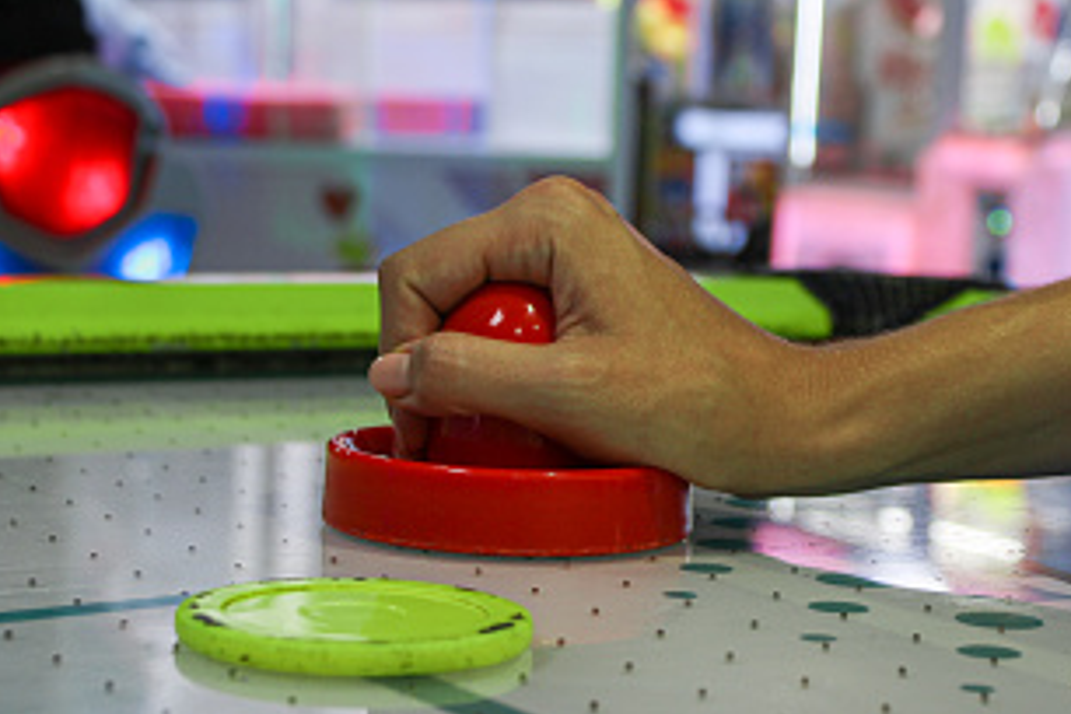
object length the green air hockey puck (inches): 3.2
estimated 3D distance, the green air hockey puck at (355, 628) to the red air hockey mallet at (498, 474) (inches): 4.7
gripper opening for the red air hockey mallet (inches): 3.9
closer to camera (the green air hockey puck vs the red air hockey mallet): green air hockey puck
